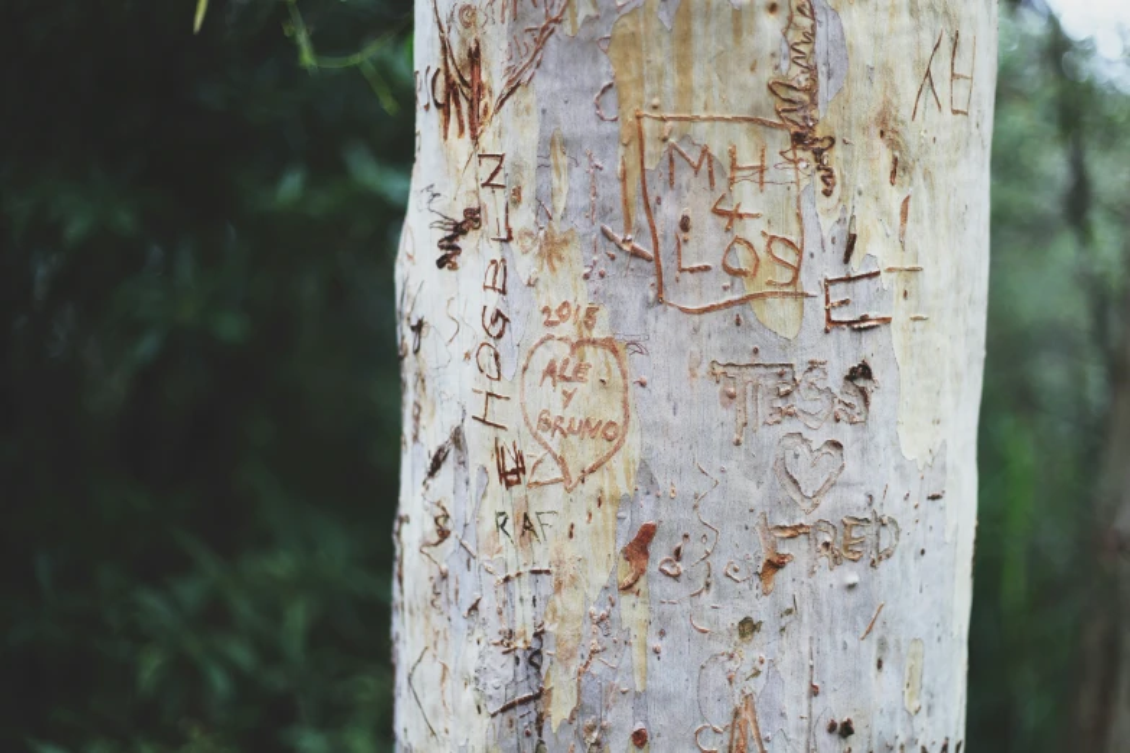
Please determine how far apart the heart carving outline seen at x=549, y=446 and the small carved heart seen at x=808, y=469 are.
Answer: approx 0.177 meters
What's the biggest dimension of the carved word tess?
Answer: 0.099 meters or so.
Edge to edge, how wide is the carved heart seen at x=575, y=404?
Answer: 0.071 meters or so.
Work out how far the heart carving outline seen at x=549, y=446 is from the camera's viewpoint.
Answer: About 0.958 meters.
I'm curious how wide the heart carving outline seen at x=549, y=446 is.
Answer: About 0.075 meters, judging by the image.
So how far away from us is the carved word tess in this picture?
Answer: The depth is 0.934 meters.
